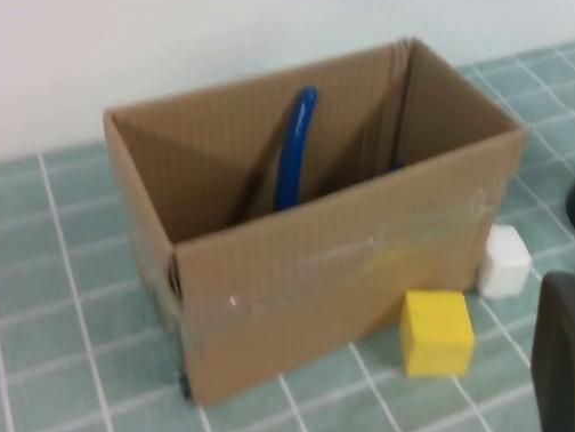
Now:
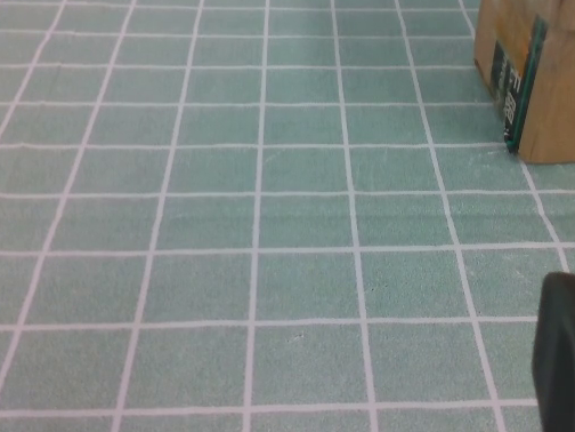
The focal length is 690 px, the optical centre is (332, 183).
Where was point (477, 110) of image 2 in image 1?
[149, 342]
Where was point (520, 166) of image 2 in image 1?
[198, 411]
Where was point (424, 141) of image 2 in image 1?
[98, 407]
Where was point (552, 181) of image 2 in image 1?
[230, 421]
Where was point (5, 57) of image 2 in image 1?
out of view
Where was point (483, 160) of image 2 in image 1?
[160, 415]
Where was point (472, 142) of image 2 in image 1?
[148, 392]
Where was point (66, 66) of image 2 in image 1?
out of view
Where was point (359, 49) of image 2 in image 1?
[15, 287]
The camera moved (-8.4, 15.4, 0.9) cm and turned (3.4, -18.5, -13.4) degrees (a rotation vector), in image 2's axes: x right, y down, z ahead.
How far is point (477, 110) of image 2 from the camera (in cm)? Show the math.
Same point in image 1: (149, 342)
Lens distortion: small
Corrected for the turn = (149, 342) rotated by (-3.4, 18.5, 13.4) degrees = (338, 358)
Parallax in y = 358 - 110 = 248 px
Pixels from centre = 358 - 183 = 175 px
Depth = (focal length · move down - pixels from centre · move ahead) / parallax = (690 · 15.4 - 175 · 0.9) / 248 = (10626 - 157.5) / 248 = 10468.5 / 248 = 42.2 cm
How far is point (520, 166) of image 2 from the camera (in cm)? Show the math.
Same point in image 1: (198, 411)
Lens distortion: small
Corrected for the turn = (198, 411) rotated by (-3.4, 18.5, 13.4) degrees = (366, 440)
Parallax in y = 440 - 166 = 274 px
Pixels from centre = 440 - 183 = 257 px
Depth = (focal length · move down - pixels from centre · move ahead) / parallax = (690 · 15.4 - 257 · 0.9) / 274 = (10626 - 231.3) / 274 = 10394.7 / 274 = 37.9 cm
